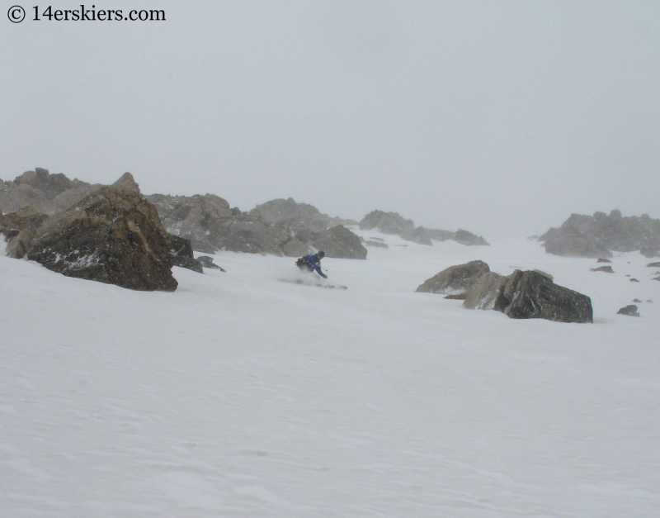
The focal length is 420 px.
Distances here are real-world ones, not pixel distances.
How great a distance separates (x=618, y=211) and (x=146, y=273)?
65.5 meters

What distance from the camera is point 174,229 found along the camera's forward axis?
30.5 meters

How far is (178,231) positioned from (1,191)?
1454 cm

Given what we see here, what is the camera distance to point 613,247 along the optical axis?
2004 inches

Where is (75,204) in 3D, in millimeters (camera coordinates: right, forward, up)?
(-6166, 10109, 1319)

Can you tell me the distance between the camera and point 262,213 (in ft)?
198

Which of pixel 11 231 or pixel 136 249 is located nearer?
pixel 136 249

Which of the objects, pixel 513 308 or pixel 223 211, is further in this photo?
pixel 223 211

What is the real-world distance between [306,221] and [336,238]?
23218 mm

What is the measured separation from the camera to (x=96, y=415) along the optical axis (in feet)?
8.39

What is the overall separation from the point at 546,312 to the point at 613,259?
36724 mm

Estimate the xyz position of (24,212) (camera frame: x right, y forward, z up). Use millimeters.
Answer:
(-11767, 16062, 1778)

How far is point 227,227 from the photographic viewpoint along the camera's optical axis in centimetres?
3122

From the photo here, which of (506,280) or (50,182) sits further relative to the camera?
(50,182)

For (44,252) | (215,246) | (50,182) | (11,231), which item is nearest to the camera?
(44,252)

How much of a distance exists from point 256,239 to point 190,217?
16.7 ft

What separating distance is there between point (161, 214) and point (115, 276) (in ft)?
83.5

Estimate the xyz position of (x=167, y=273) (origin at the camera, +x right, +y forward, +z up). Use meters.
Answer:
(-3.66, 9.38, -0.33)

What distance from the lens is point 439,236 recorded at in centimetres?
6128

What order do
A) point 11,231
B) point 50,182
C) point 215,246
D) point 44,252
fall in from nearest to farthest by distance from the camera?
point 44,252 < point 11,231 < point 215,246 < point 50,182

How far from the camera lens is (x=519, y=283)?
1200 cm

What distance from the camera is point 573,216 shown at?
59312mm

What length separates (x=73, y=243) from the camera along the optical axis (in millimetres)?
8633
